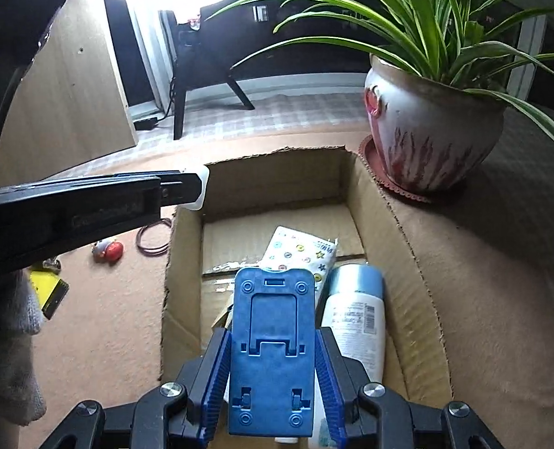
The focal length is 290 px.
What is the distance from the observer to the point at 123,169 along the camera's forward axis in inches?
15.56

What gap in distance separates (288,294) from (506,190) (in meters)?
0.393

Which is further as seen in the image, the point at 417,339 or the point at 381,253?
the point at 381,253

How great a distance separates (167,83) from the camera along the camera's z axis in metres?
0.478

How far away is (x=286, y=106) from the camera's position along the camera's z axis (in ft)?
1.606

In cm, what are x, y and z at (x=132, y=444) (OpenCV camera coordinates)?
(-3.6, 5.3, 4.9)

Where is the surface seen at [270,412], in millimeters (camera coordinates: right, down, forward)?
(-3, 76, 99)

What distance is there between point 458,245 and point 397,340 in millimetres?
140

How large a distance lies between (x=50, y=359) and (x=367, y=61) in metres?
0.734

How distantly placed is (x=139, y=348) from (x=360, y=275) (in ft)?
0.649

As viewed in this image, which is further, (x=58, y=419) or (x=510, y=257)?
(x=510, y=257)

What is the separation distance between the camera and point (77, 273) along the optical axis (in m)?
0.275

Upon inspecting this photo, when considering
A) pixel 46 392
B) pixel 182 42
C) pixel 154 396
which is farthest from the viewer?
pixel 182 42

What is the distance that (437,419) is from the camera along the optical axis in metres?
0.060

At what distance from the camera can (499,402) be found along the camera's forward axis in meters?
0.152

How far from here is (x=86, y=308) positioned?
244 mm

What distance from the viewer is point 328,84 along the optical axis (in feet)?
1.779

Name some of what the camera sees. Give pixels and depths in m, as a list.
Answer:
- box [401, 237]: 0.200 m
- blue plastic phone stand [272, 348]: 0.114 m
- dotted tissue pack [303, 245]: 0.231 m
- blue cap [356, 280]: 0.210 m
